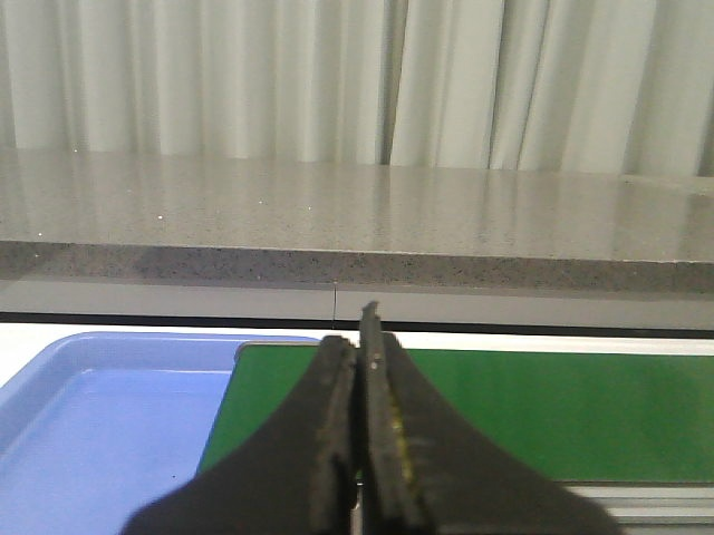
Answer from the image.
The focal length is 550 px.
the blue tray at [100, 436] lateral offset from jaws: Left by 0.19 m.
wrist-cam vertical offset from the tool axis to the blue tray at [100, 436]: Down by 0.21 m.
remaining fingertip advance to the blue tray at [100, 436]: 0.25 m.
